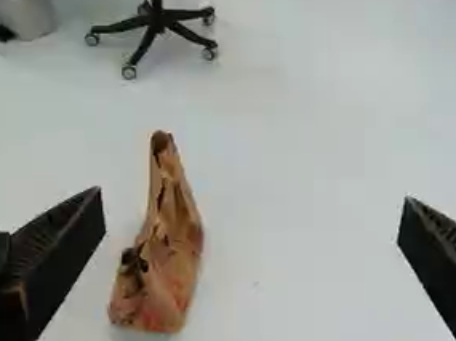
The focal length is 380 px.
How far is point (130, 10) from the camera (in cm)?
226.5
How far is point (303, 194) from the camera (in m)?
1.26
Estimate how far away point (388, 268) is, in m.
1.07
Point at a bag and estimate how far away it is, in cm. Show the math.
Location: (157, 277)
Edge pixels: (143, 331), (183, 169)
Size in the image = sqrt((183 - 143)^2 + (331 - 169)^2) = 167 px
True size ≈ 39.4 cm
Depth = focal length * true size / size in the image = 380 * 39.4 / 167 = 89.7 cm
